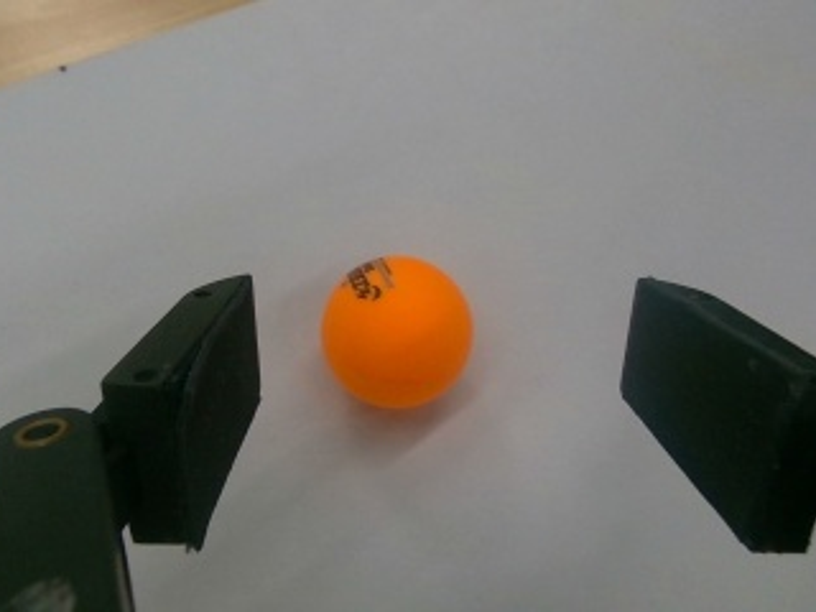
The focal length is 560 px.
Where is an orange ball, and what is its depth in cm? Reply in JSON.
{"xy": [396, 332], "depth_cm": 13.2}
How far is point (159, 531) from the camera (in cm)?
7.1
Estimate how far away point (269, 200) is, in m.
0.192
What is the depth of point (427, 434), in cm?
15.5
